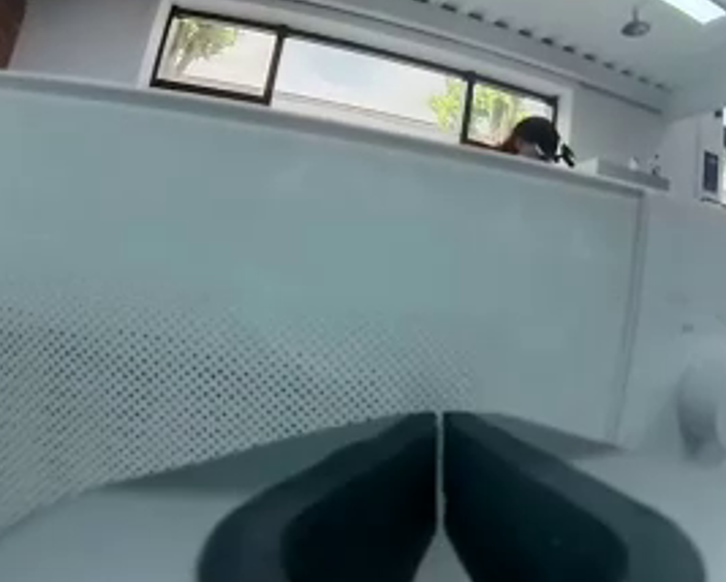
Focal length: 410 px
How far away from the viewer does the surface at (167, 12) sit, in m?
It's about 2.448 m away.
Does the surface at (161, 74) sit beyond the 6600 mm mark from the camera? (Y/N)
N
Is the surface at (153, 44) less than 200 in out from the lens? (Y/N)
Y
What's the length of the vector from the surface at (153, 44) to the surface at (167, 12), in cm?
Just about 28.4 cm.
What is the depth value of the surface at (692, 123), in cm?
291.4 cm or so.
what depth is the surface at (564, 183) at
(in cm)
About 11.2 cm from the camera.
